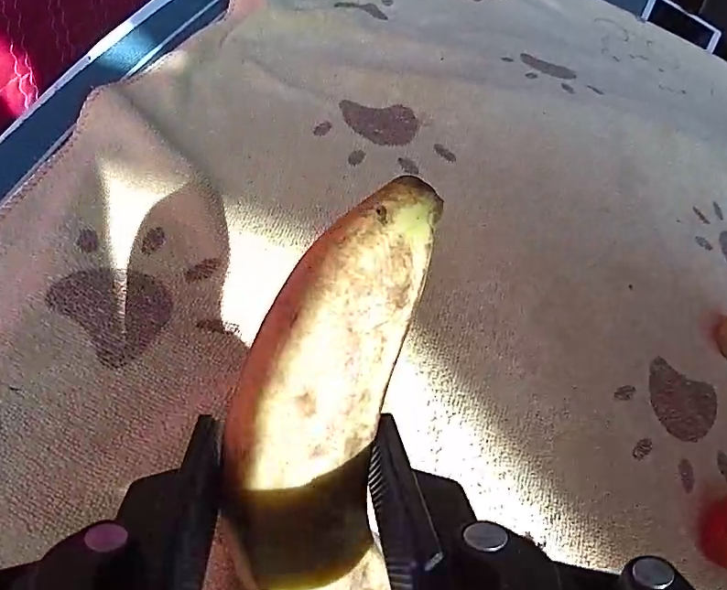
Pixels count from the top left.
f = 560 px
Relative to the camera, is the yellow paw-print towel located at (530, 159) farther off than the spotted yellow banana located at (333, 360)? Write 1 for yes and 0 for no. 1
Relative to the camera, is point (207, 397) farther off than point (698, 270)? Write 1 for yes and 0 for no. 0
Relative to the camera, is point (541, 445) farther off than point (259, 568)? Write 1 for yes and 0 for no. 1
